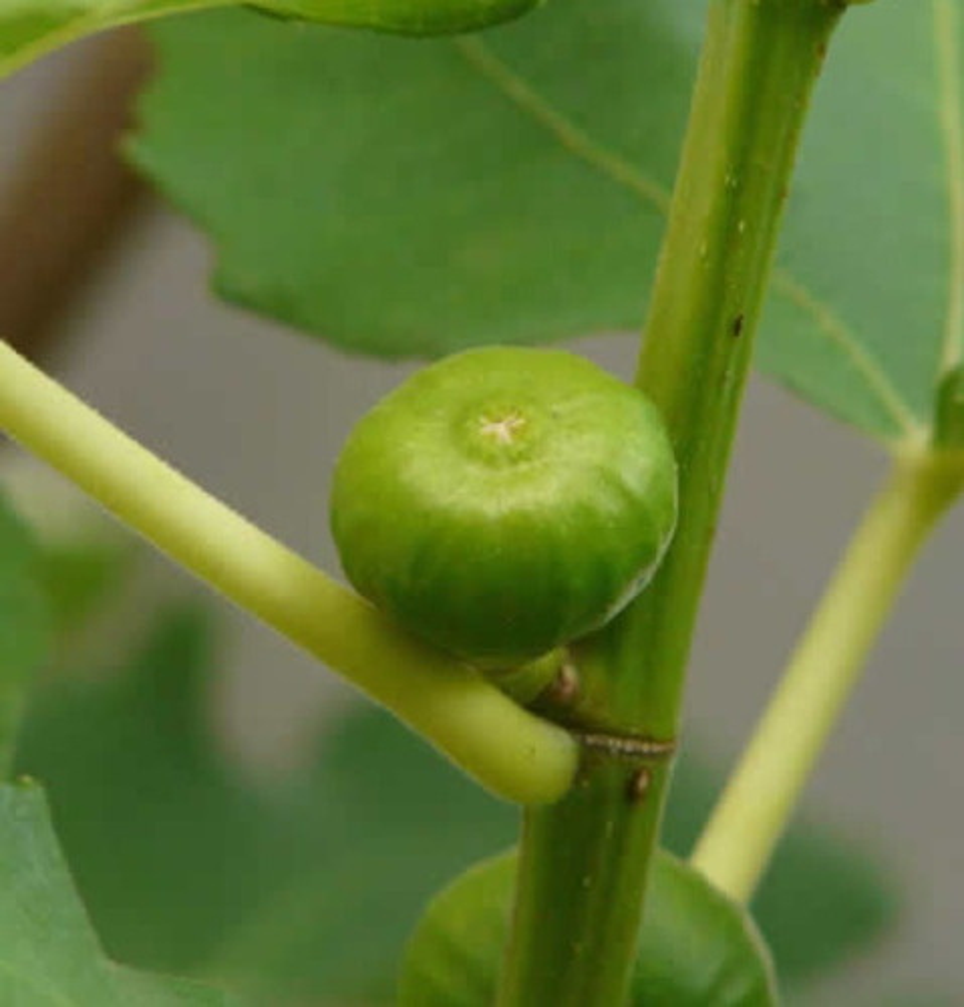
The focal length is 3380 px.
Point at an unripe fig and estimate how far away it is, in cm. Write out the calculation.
Pixel: (506, 500)
Endpoints: (337, 544), (671, 460)
Size in the image = √((671 - 337)² + (544 - 460)²) = 344 px
Physical size ≈ 2.2 cm
Depth = focal length × physical size / size in the image = 3380 × 2.2 / 344 = 21.6 cm
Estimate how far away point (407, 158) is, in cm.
30.9
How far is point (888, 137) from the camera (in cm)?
32.1
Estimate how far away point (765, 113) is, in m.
0.22
